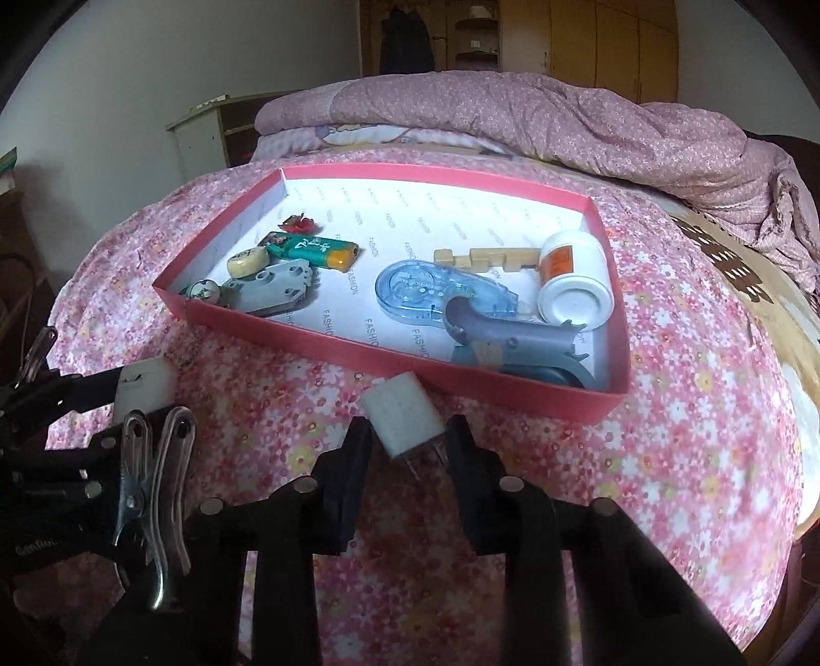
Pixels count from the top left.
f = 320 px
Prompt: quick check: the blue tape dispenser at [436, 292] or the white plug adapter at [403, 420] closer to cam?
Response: the white plug adapter

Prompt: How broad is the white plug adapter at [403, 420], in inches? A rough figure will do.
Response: around 1 in

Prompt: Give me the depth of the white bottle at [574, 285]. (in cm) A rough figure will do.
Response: around 13 cm

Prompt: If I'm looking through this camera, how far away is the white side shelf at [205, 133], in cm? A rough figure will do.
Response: around 95 cm

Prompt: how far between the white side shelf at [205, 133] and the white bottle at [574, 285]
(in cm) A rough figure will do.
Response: around 159 cm

